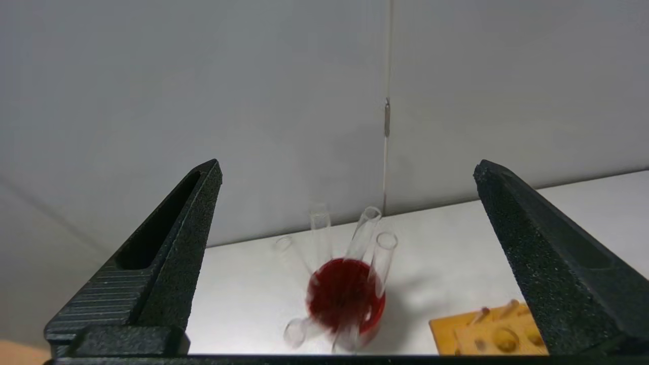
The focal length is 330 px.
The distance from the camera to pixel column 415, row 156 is 41.1 centimetres.
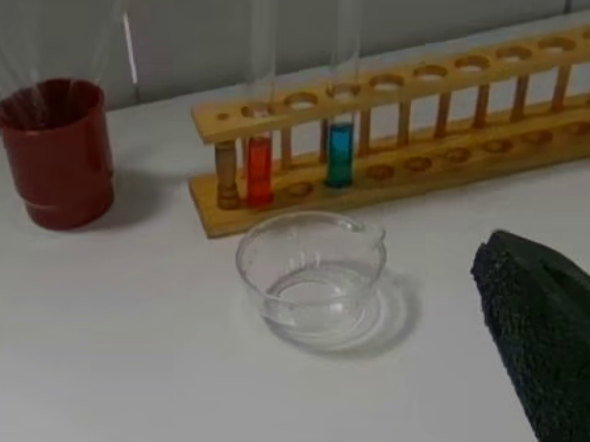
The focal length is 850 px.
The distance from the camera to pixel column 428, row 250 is 59.2 centimetres.
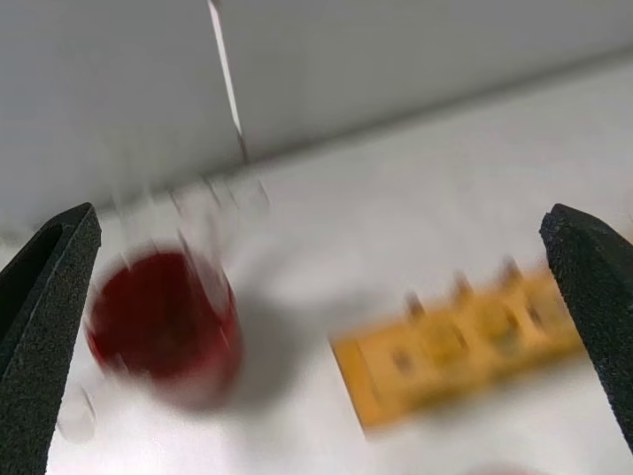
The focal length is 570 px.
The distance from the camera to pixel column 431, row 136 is 46.8 centimetres.
